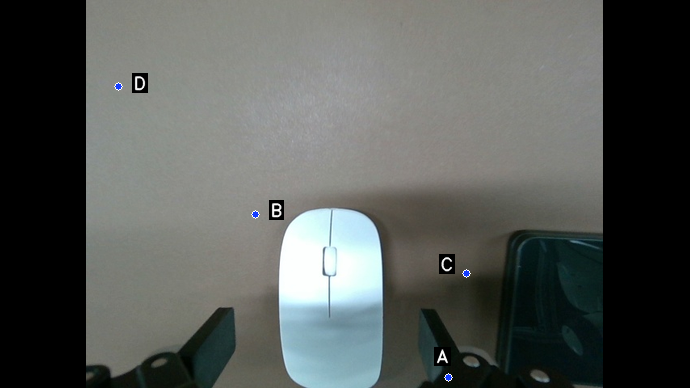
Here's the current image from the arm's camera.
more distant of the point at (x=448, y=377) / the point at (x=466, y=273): point at (x=466, y=273)
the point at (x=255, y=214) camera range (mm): 188
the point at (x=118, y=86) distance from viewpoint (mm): 185
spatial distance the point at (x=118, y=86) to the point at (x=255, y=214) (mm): 111
